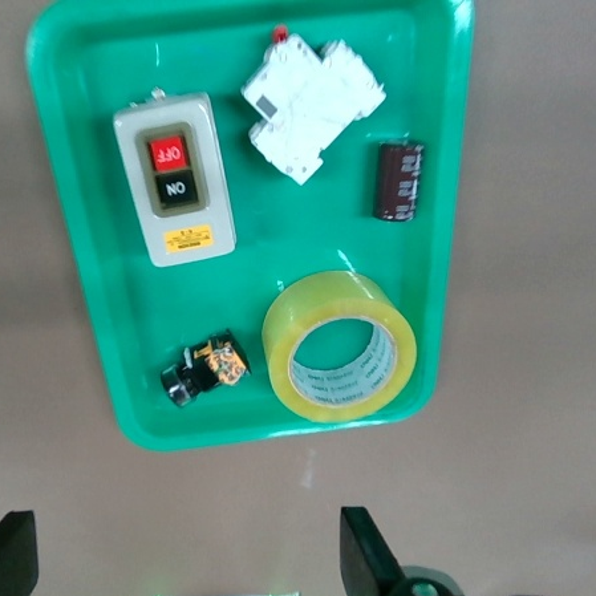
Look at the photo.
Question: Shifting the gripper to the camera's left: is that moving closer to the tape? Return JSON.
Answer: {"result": "no"}

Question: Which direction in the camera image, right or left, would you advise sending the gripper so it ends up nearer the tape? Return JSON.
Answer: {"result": "right"}

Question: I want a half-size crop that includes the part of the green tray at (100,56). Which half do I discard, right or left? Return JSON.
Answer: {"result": "right"}

